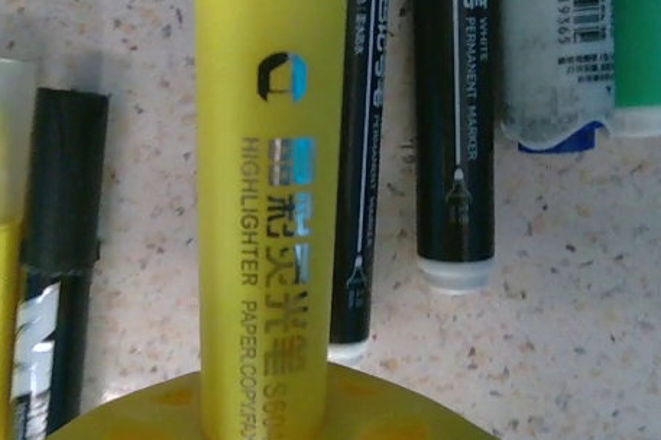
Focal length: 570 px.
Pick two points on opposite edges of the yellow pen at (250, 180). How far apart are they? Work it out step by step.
True span ≈ 1.5 cm
Edge pixels: (198, 180), (336, 180)
Apparent span = 336 - 198 = 138 px
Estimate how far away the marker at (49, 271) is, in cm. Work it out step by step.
True span ≈ 1.4 cm
Edge pixels: (22, 269), (91, 276)
Apparent span = sqrt((91 - 22)^2 + (276 - 269)^2) = 69 px
Distance from the camera = focal length * true span / apparent span = 570 * 1.4 / 69 = 11.6 cm
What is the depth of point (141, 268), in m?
0.131
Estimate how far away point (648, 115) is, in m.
0.104
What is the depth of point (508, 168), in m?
0.122
